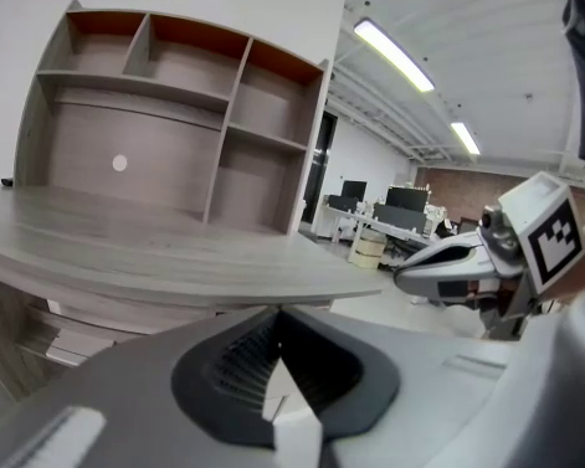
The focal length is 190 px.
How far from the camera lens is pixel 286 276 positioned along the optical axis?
0.961ft

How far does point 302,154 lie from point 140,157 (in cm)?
50.4

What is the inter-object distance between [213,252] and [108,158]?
1.622 feet

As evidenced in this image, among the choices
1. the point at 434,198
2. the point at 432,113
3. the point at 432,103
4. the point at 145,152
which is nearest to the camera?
the point at 145,152

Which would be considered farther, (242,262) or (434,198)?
(434,198)

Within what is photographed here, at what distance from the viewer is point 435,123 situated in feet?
9.22

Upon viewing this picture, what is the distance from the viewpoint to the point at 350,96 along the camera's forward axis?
9.341 ft

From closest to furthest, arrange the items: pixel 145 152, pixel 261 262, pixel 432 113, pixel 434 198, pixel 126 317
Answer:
pixel 126 317 → pixel 261 262 → pixel 145 152 → pixel 432 113 → pixel 434 198

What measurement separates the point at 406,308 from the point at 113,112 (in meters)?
2.53

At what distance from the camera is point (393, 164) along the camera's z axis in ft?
14.00

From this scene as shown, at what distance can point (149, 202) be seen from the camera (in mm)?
482

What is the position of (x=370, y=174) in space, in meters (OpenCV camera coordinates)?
(1.821, -1.341, 4.059)

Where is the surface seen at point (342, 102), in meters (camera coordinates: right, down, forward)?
(1.007, -2.486, 3.056)

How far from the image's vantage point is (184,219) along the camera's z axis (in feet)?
1.44

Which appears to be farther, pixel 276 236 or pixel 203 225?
pixel 276 236

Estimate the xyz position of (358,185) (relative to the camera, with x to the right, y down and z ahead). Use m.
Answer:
(1.162, -0.831, 3.149)

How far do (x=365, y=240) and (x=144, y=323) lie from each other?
2911 mm

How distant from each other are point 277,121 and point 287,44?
0.33 m

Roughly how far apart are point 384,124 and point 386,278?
3.13m

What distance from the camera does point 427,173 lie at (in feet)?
14.39

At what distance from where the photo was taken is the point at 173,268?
0.702 feet

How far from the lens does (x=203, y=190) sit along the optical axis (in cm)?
54.4

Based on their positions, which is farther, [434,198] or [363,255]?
[434,198]
